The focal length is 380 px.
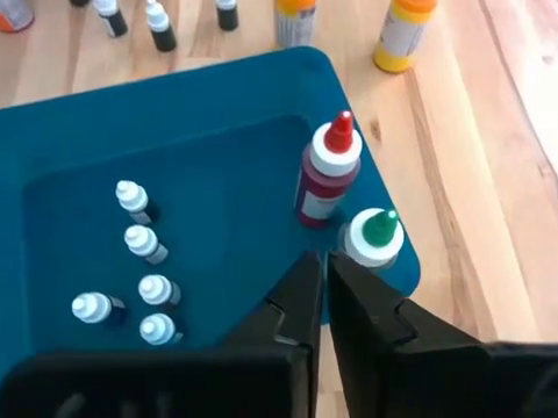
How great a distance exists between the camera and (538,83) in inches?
13.58

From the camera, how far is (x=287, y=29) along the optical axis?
0.995 ft

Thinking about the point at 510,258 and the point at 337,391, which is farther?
the point at 510,258

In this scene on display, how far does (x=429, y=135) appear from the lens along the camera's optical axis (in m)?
0.321

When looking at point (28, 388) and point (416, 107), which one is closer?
point (28, 388)

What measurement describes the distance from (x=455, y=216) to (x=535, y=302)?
0.084 m

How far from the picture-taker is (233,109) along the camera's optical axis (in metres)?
0.301

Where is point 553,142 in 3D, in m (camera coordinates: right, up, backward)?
(0.242, 0.059, -0.320)

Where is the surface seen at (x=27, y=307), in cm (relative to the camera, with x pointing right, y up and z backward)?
(-17.1, -6.7, -26.2)

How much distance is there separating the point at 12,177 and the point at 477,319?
0.354 m

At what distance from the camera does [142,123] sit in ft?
0.941

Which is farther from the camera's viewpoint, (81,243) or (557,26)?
(557,26)

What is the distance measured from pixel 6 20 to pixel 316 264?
0.394m

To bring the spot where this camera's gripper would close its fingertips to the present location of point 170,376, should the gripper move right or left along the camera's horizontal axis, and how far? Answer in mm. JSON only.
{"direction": "left", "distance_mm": 25}

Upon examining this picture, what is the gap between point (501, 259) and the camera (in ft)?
0.918

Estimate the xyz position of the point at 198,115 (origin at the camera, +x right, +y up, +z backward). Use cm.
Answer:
(-6.2, 7.3, -29.7)

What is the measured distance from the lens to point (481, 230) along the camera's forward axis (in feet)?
0.947

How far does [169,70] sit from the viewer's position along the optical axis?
0.341m

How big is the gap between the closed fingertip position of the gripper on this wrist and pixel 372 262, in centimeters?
8.3

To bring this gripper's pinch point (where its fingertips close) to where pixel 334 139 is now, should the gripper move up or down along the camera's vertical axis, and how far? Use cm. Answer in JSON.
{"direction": "up", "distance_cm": 5.4}

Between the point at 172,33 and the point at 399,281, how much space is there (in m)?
0.287

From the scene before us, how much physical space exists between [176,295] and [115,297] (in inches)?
1.77

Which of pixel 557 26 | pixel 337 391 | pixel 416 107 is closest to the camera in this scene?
pixel 337 391

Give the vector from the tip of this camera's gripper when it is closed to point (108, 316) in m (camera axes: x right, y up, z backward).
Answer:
(-0.121, -0.049, -0.131)

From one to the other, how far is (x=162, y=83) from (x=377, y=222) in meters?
0.174

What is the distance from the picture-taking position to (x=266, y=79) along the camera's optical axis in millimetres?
284

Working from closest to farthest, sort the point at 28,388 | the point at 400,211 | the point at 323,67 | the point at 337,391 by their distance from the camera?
the point at 28,388, the point at 337,391, the point at 323,67, the point at 400,211
